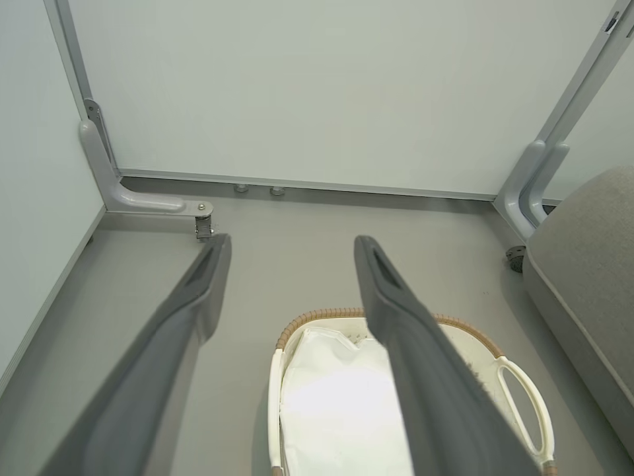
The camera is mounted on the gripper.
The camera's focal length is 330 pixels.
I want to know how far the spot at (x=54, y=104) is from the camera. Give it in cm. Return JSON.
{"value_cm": 41.6}

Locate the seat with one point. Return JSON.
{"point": [620, 277]}

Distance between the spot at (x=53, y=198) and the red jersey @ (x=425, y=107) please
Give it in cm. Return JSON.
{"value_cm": null}

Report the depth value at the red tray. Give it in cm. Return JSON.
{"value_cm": null}

